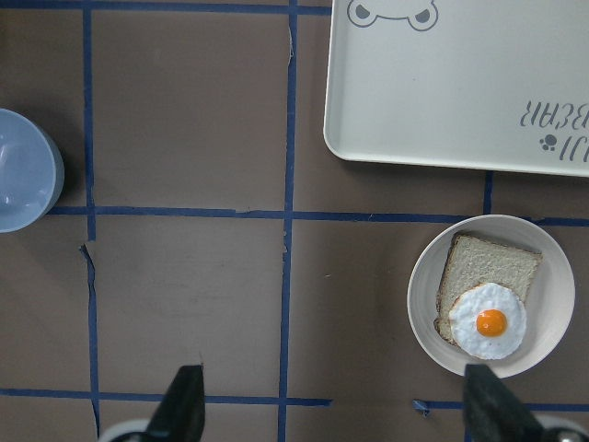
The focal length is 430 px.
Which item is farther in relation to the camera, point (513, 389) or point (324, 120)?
point (513, 389)

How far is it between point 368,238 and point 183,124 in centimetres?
26.0

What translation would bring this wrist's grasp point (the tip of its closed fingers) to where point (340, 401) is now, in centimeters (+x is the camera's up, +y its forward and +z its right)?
(-16.9, 38.1, 4.2)

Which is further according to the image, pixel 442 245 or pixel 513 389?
pixel 513 389

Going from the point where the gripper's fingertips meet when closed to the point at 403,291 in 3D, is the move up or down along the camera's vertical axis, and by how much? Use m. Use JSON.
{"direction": "down", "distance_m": 0.027}

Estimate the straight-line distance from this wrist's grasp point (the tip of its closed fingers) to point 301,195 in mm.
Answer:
367

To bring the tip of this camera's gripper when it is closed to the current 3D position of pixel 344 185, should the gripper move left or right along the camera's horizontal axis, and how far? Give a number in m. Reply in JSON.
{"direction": "right", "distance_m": 0.045}

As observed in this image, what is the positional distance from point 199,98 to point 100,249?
8.61 inches

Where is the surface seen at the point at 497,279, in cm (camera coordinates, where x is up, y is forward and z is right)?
(-6.7, 50.5, 23.7)

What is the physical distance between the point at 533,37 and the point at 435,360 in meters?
0.395

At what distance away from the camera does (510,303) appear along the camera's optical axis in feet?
1.639

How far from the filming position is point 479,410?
0.434ft

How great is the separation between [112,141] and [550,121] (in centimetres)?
52.1

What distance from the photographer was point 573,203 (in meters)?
0.515

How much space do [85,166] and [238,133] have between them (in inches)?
7.46

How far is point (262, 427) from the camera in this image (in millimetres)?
546

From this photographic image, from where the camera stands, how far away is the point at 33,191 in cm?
50.6

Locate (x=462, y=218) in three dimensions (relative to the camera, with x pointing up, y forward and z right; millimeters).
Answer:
(5, 518, 201)

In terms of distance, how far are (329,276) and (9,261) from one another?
39.4 centimetres

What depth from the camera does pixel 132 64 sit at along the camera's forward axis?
50.0 centimetres

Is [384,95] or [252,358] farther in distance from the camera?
[252,358]

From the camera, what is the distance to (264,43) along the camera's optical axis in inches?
19.58

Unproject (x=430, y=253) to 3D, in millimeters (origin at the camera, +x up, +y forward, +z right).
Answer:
(-36, 502, 157)

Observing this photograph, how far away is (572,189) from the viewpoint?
514 mm

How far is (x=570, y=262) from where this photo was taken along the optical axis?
523mm
